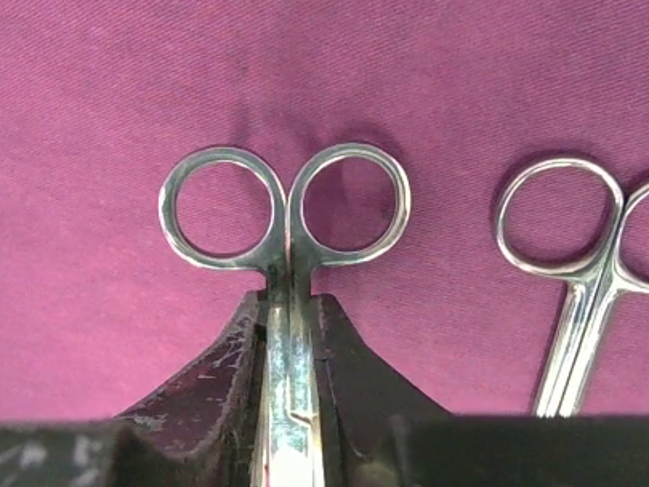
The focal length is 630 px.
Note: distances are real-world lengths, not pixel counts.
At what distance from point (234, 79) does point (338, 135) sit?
0.084 feet

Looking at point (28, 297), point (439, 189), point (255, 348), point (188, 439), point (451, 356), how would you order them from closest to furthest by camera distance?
point (188, 439) < point (255, 348) < point (439, 189) < point (451, 356) < point (28, 297)

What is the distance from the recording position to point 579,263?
13.7cm

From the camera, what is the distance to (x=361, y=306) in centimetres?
16.0

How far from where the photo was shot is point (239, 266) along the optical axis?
14.2 cm

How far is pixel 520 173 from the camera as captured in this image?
5.07 inches

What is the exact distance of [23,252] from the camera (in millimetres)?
178

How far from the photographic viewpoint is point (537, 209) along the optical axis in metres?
0.134

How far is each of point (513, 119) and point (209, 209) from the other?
0.243 ft

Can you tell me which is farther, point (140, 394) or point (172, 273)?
point (140, 394)

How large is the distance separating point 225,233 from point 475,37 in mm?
76

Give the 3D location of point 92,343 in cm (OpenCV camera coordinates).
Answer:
(-7.2, 3.1, 19.3)

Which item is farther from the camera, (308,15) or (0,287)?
(0,287)

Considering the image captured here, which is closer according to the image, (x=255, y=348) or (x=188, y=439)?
(x=188, y=439)

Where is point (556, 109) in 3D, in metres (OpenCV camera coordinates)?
(0.045, -0.026, 0.122)

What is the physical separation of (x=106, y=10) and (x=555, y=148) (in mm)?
98

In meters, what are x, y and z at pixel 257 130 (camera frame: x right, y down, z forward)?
(-0.015, -0.025, 0.139)

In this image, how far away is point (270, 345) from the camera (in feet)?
0.455

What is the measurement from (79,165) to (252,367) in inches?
3.28

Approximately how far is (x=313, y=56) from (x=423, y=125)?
1.05 inches

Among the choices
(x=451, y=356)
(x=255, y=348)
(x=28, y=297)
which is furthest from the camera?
(x=28, y=297)

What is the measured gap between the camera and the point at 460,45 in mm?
119

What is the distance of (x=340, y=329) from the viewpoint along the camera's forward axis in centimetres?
12.2
